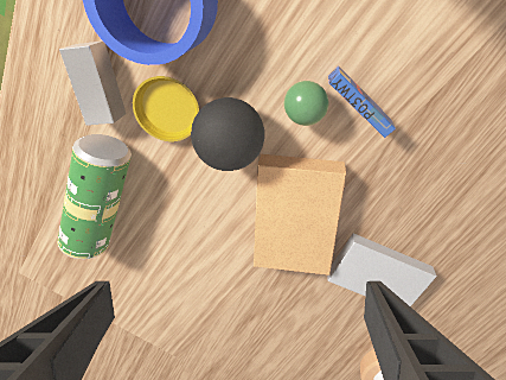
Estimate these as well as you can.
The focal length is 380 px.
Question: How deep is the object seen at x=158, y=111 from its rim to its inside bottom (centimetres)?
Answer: 0.9cm.

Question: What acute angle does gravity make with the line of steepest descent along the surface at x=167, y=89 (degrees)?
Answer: 90°.

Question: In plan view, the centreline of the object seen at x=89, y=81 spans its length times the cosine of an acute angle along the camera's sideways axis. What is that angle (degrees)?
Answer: 82°.

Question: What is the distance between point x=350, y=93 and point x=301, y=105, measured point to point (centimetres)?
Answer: 4.3cm.

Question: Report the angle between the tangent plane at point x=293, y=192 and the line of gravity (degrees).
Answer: 90°.

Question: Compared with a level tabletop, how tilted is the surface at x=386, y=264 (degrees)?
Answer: 1°.

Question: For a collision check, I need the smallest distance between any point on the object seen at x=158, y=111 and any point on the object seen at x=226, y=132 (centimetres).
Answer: 0.7cm.

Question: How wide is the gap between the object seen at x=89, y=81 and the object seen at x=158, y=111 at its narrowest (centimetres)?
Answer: 1.4cm.

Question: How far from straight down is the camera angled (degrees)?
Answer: 32°.

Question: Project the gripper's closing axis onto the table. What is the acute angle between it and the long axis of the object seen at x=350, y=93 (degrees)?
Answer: 43°.

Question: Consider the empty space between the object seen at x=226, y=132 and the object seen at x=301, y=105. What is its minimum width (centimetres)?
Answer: 2.3cm.

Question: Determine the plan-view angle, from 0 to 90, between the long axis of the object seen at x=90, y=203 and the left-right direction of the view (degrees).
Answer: 69°.

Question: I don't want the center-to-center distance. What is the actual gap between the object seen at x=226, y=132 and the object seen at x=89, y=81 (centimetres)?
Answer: 7.8cm.

